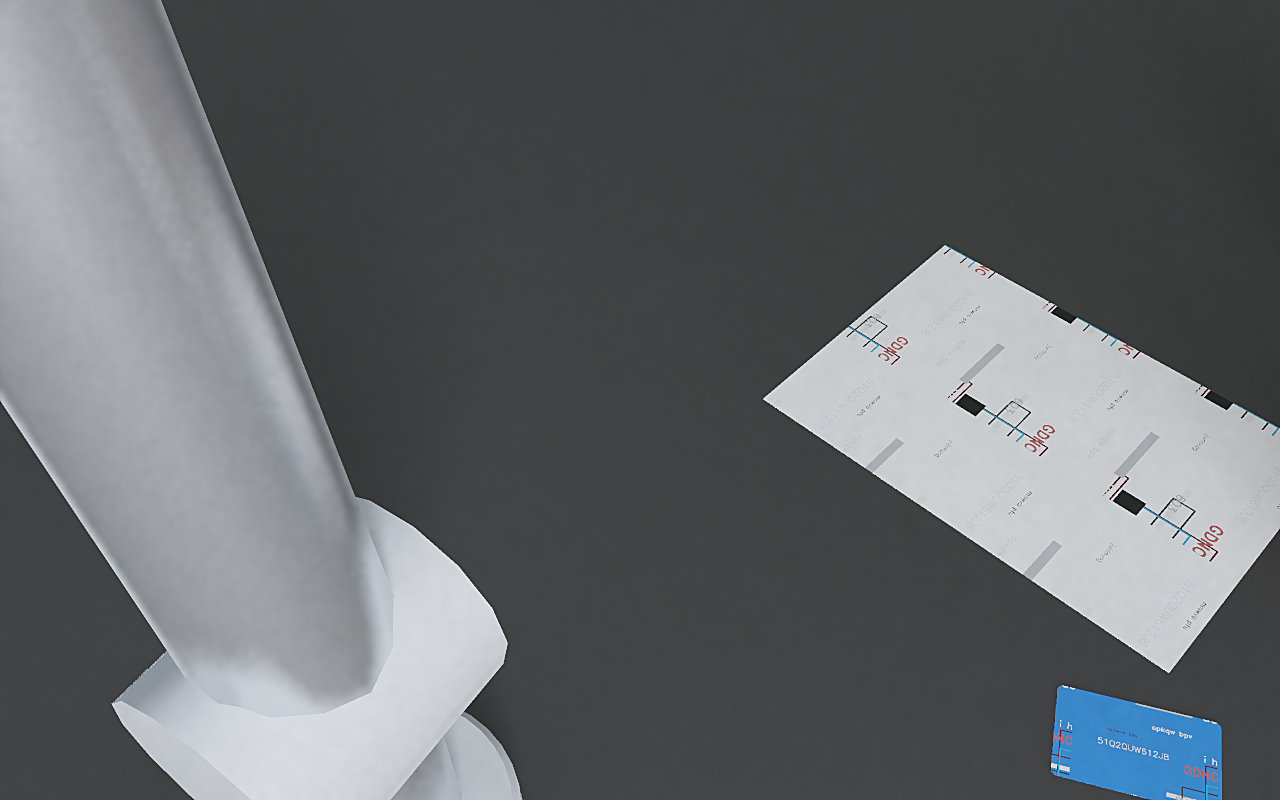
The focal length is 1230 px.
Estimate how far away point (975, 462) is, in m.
0.79
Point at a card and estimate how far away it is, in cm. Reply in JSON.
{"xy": [1135, 748], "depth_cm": 65.7}
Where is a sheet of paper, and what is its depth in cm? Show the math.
Location: (1050, 448)
Edge pixels: (868, 310), (1249, 567)
Apparent span = sqrt((1249 - 868)**2 + (567 - 310)**2) = 460 px
Physical span ~ 29.5 cm
Distance from the camera = focal length * physical span / apparent span = 1230 * 29.5 / 460 = 78.9 cm
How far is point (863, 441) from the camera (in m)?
0.80
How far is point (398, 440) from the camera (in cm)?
80.9
